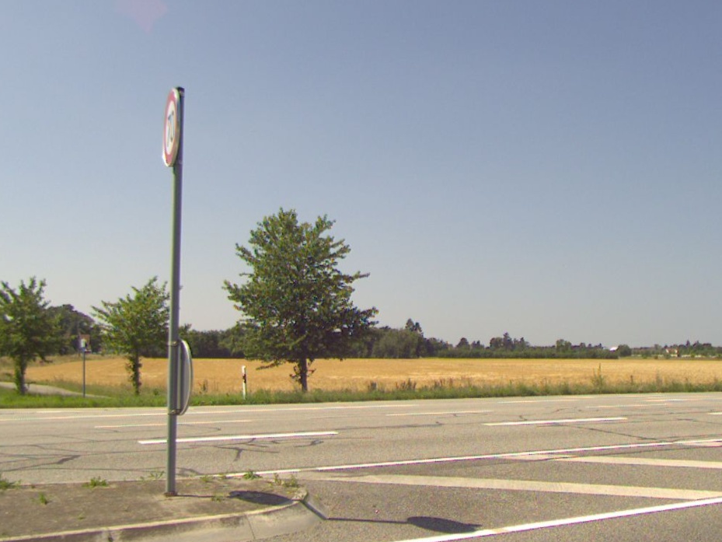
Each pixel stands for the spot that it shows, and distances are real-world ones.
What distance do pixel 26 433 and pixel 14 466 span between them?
2802 millimetres

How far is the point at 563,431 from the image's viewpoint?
11.4m

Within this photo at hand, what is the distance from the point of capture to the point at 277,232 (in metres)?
30.9

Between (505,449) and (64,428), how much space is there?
21.5 feet

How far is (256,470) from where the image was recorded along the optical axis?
686 centimetres

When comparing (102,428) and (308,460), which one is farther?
(102,428)

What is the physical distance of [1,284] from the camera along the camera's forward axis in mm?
37442

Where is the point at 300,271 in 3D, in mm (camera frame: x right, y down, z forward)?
(-2403, 29, 30373)

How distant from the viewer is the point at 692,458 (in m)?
9.08

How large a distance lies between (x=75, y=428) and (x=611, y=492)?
8.00 metres

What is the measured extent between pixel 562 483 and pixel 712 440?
4.43 metres

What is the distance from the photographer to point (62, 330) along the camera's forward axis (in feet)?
126

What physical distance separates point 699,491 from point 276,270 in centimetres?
2480

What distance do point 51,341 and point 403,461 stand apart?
34.5 metres

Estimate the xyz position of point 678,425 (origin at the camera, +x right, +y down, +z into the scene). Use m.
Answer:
(5.23, 2.43, 12.31)

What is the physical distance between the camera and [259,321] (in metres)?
30.5

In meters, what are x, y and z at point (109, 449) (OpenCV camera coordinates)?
(-3.06, 2.08, 9.22)

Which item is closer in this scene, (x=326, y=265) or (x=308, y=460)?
(x=308, y=460)

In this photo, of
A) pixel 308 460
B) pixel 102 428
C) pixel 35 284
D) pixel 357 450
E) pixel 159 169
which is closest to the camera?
pixel 159 169

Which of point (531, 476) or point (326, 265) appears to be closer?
point (531, 476)

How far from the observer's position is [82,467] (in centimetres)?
789

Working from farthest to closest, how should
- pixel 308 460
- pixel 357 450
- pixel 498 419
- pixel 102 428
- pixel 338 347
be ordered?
pixel 338 347 > pixel 498 419 > pixel 102 428 > pixel 357 450 > pixel 308 460

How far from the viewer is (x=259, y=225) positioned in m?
32.3
